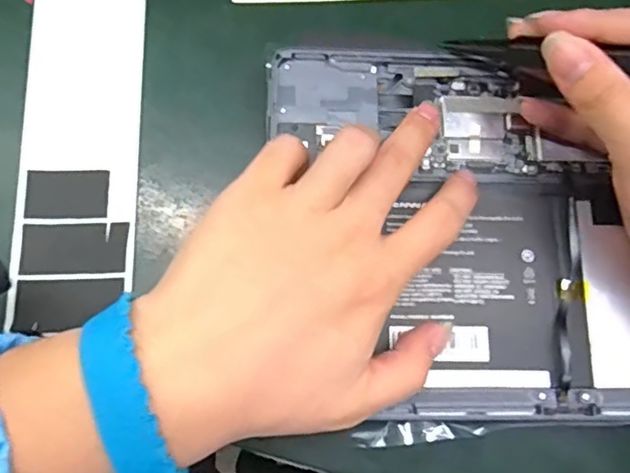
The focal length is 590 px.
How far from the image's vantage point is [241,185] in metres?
0.229

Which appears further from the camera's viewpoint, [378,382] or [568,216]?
[568,216]

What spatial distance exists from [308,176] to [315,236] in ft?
0.081

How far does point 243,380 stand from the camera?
0.671 ft

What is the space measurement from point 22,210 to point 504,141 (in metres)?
0.234

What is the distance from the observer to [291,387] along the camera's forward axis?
0.213m

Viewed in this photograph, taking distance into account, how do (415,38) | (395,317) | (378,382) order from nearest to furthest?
(378,382)
(395,317)
(415,38)

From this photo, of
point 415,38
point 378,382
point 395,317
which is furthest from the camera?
point 415,38

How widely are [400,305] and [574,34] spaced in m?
0.131

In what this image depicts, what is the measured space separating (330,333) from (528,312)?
0.101 m

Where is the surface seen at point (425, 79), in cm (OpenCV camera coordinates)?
(5.3, -7.6, 28.2)

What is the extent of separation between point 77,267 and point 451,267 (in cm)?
17.5

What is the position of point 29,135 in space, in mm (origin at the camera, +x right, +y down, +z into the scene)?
(-143, -50, 289)

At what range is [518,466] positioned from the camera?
0.900ft

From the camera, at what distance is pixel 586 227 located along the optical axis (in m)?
0.276

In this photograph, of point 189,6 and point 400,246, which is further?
point 189,6

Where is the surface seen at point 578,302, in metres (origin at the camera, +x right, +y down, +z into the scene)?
(0.117, 0.029, 0.269)

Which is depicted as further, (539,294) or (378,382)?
(539,294)

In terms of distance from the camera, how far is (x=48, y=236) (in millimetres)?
284

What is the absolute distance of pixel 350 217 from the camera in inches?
8.94

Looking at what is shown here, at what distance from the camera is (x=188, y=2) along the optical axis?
308mm

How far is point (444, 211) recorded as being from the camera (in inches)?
9.42

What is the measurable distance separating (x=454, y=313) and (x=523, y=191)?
6.7cm
